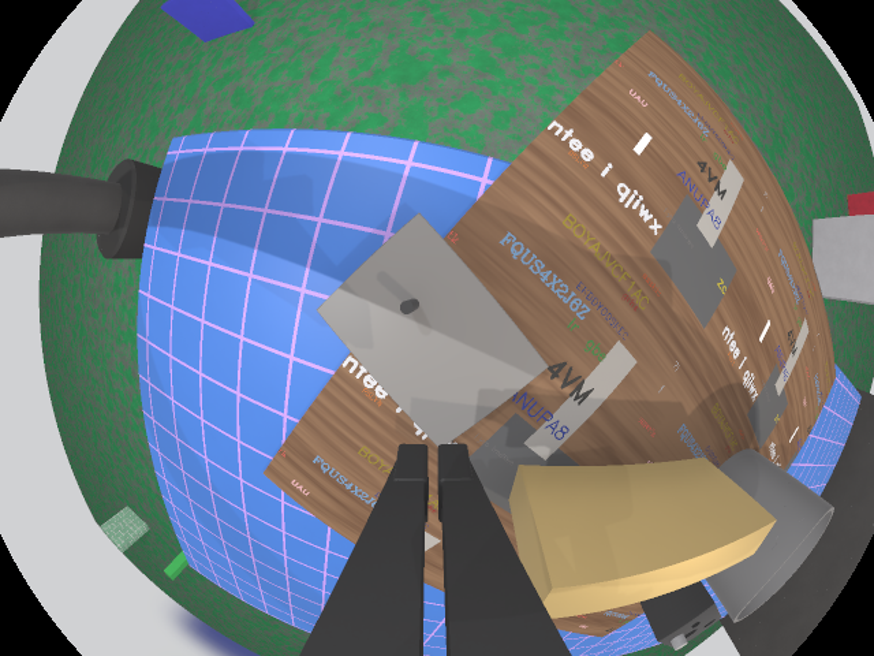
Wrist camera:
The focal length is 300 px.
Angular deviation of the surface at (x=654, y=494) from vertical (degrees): 0
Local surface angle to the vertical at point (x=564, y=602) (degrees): 90
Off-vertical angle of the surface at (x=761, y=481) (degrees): 0
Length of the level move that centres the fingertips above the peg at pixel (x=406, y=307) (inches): 1.9
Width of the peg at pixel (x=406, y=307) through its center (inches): 0.2
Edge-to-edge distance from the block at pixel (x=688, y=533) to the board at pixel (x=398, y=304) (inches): 1.6
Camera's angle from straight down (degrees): 10
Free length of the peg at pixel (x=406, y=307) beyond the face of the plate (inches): 0.7
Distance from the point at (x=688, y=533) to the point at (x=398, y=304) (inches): 7.2
